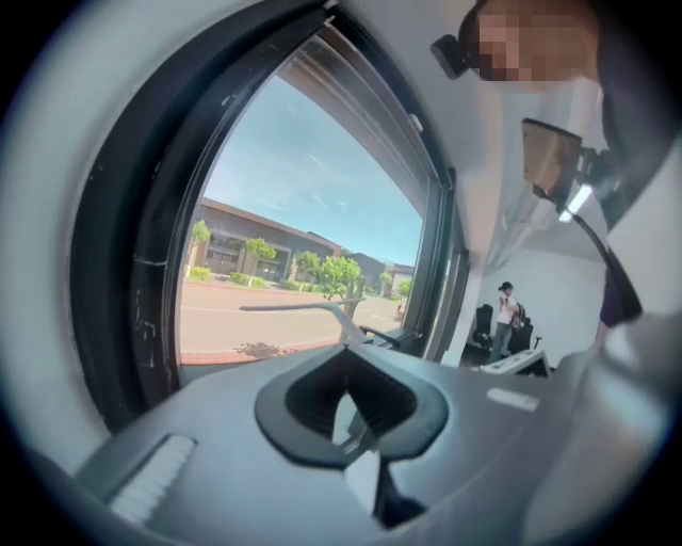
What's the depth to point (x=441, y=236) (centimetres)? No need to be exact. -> 64 centimetres
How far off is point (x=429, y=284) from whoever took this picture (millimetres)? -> 644 millimetres
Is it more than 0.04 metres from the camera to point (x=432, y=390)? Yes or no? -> yes
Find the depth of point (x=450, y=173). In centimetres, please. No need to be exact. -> 65 centimetres
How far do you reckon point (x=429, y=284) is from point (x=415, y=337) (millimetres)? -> 243 millimetres
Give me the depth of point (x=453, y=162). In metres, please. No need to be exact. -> 0.59 metres
